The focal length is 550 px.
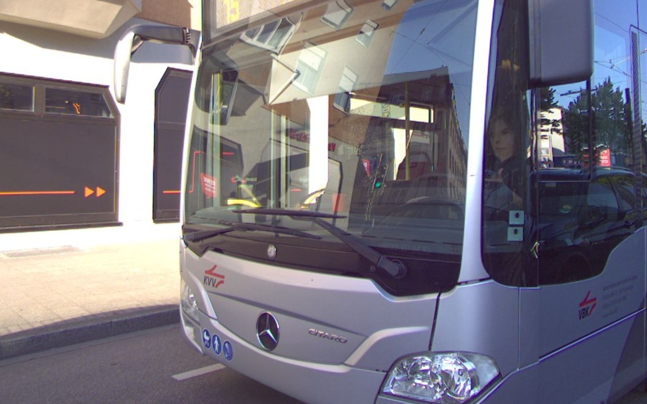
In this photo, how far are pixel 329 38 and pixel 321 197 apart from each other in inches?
36.2

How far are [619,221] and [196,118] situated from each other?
108 inches

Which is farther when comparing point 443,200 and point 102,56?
point 102,56

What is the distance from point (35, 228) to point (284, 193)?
585 cm

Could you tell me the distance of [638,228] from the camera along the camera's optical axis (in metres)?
3.51

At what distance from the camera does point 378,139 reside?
12.5 feet

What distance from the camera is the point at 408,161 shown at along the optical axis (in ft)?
18.9

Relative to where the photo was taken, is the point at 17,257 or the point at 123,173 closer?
the point at 17,257

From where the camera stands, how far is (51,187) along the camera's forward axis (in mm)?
8821

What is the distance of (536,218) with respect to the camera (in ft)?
10.5

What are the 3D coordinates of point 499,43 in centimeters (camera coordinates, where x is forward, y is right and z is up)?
(238, 74, 65)

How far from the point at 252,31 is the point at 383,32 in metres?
1.03

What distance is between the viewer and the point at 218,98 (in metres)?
4.10

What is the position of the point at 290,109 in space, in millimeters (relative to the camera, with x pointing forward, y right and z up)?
(4783, -297, 784)

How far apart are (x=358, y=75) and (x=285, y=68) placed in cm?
59

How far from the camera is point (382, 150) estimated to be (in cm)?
369

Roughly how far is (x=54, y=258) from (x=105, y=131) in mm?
2698

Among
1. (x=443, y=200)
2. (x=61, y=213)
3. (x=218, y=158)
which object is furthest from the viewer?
(x=61, y=213)

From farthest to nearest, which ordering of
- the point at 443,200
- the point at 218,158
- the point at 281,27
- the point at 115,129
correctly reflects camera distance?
1. the point at 115,129
2. the point at 218,158
3. the point at 281,27
4. the point at 443,200

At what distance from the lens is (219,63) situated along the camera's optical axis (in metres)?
4.02

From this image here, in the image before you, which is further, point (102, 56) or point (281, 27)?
point (102, 56)

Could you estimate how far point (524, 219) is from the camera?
125 inches

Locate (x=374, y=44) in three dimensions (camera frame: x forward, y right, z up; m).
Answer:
(2.99, 0.27, 0.82)
